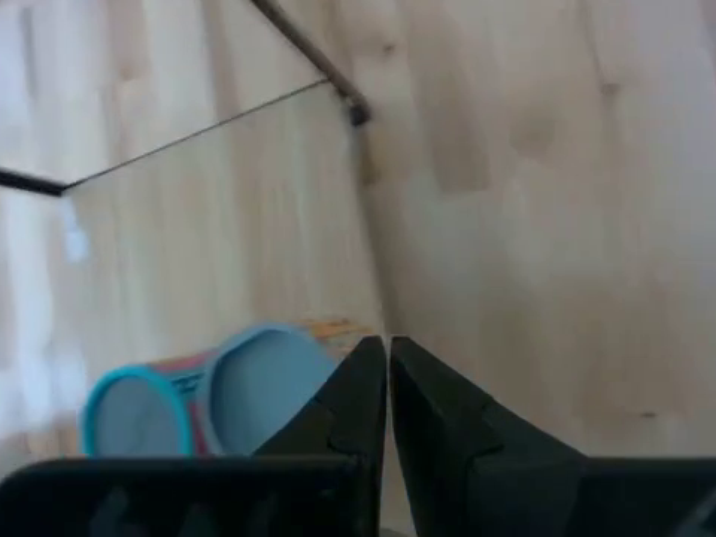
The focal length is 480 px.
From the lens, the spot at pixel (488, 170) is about 254mm away.
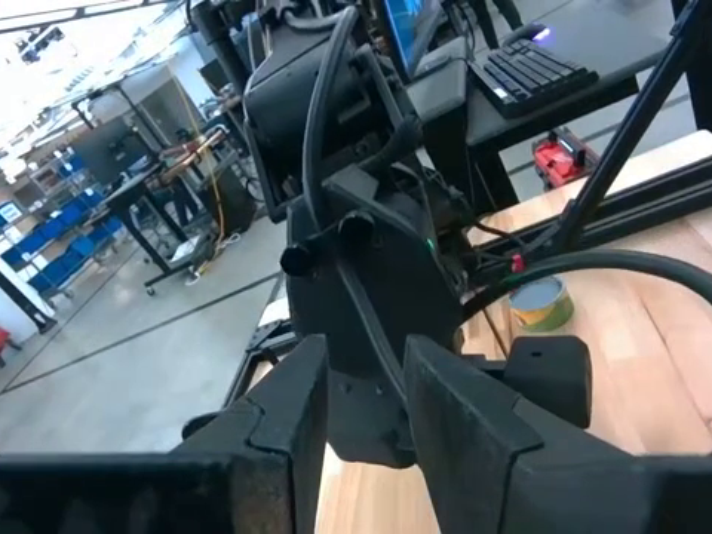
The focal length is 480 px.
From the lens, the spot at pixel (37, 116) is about 5054mm away.
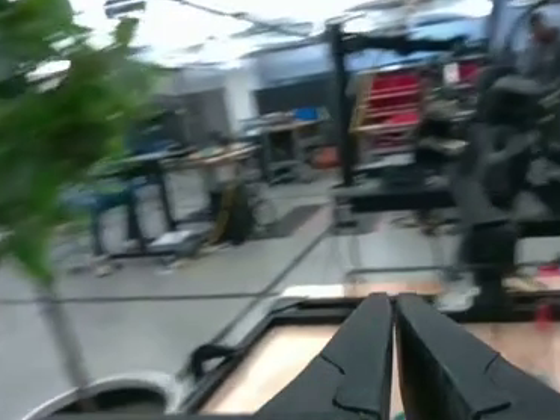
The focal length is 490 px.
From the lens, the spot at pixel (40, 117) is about 319mm away.
